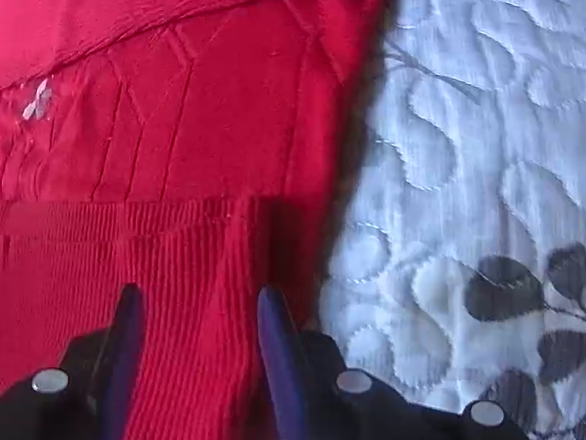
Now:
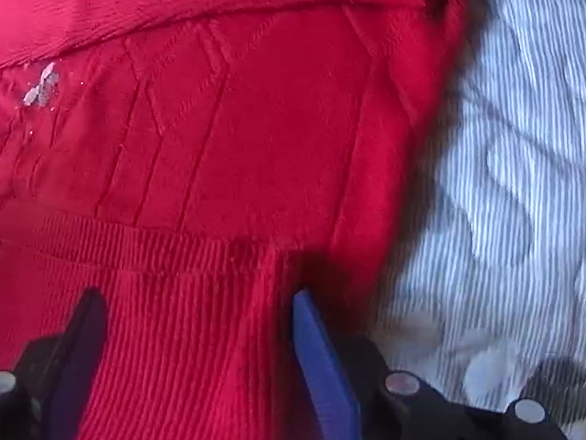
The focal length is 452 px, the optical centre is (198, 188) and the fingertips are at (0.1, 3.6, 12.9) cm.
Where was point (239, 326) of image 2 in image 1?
[217, 266]
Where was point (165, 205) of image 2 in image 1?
[149, 181]
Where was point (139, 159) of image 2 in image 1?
[125, 147]
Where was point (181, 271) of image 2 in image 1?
[166, 231]
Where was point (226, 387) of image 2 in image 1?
[210, 317]
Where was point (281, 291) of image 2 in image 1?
[254, 229]
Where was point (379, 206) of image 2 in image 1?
[322, 151]
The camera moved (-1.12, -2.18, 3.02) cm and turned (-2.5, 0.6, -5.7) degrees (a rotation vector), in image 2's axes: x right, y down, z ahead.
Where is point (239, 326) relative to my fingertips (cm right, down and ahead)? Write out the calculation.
Same point in image 1: (217, 266)
Lens distortion: small
Corrected for the turn = (217, 266) rotated by (2.5, -0.6, 5.7) degrees = (205, 247)
Disparity in y = 247 − 326 = -79 px
Pixels from centre = 247 − 188 = 59 px
Depth = (focal length × move down − pixels from centre × move ahead) ÷ disparity = (452 × (-2.18) − 59 × 3.02) ÷ (-79) = (-985.36 − 178.18) ÷ (-79) = -1163.54 ÷ (-79) = 14.7 cm
Right of the camera = (x − centre x) × depth ÷ focal length = (239 − 198) × 14.7 ÷ 452 = 1.3 cm
Down from the camera = (y − centre y) × depth ÷ focal length = (326 − 188) × 14.7 ÷ 452 = 4.5 cm
From the fingertips = (right, down, depth) − fingertips = (1.3, 4.5, 14.7) − (0.1, 3.6, 12.9) = (1.2, 0.9, 1.8) cm
Would closing now pinch that exact spot? maybe
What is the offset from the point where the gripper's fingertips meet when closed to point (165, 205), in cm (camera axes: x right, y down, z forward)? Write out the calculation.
Same point in image 1: (149, 181)
Lens distortion: small
Corrected for the turn = (149, 181) rotated by (2.5, -0.6, 5.7) degrees = (146, 156)
Disparity in y = 156 − 205 = -49 px
Pixels from centre = 156 − 188 = -32 px
Depth = (focal length × move down − pixels from centre × move ahead) ÷ disparity = (452 × (-2.18) − (-32) × 3.02) ÷ (-49) = (-985.36 − (-96.64)) ÷ (-49) = -888.72 ÷ (-49) = 18.1 cm
Right of the camera = (x − centre x) × depth ÷ focal length = (165 − 198) × 18.1 ÷ 452 = -1.3 cm
Down from the camera = (y − centre y) × depth ÷ focal length = (205 − 188) × 18.1 ÷ 452 = 0.7 cm
From the fingertips = (right, down, depth) − fingertips = (-1.3, 0.7, 18.1) − (0.1, 3.6, 12.9) = (-1.4, -2.9, 5.2) cm
Would closing now pinch that exact spot? no
